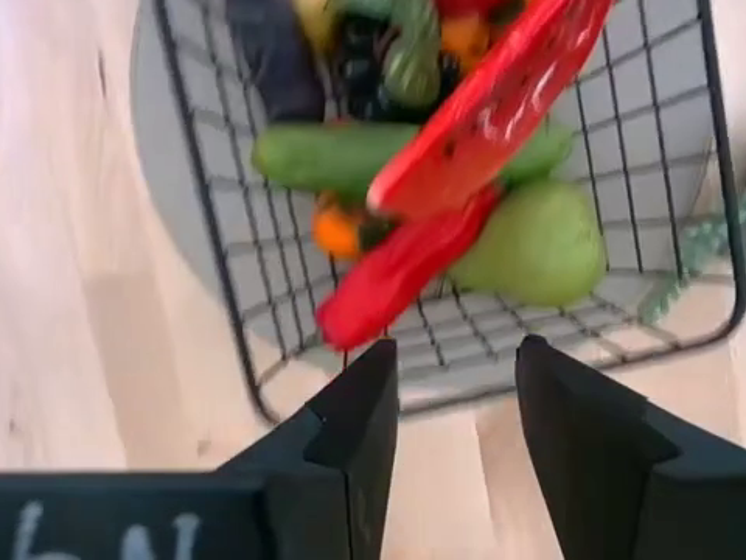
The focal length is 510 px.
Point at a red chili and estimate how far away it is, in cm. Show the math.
Position in the image: (404, 265)
Endpoints: (324, 340), (481, 189)
Span in the image = √((481 - 324)² + (340 - 189)²) = 218 px
Real span ≈ 11.9 cm
Distance = focal length × real span / span in the image = 510 × 11.9 / 218 = 27.8 cm
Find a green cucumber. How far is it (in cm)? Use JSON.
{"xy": [359, 156], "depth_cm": 25.5}
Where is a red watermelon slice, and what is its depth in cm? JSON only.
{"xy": [490, 100], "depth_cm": 20.7}
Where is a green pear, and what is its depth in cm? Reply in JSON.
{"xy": [529, 240], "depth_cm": 26.4}
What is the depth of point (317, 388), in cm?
8.2
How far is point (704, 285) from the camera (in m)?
0.353
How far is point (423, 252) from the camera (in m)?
0.275
